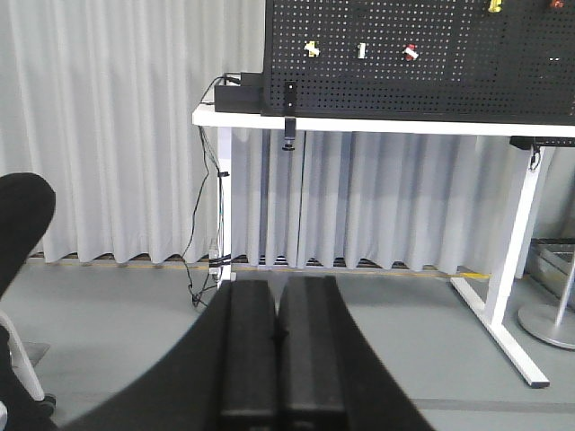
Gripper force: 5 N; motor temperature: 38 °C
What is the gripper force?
5 N
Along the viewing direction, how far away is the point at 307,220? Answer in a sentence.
The point at 307,220 sits 2.05 m from the camera.
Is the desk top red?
No, it's white
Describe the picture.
A white desk with a black pegboard stands in front of a pale pleated curtain on a grey floor, with dark gripper fingers in the foreground.
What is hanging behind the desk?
A pale pleated curtain
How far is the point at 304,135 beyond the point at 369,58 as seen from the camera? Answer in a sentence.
Behind the point at 369,58, at a greater camera distance, sits the point at 304,135, by 0.75 m.
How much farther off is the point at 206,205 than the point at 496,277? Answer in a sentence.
The distance from the camera to the point at 206,205 minus the distance to the point at 496,277 comes out to 0.36 m.
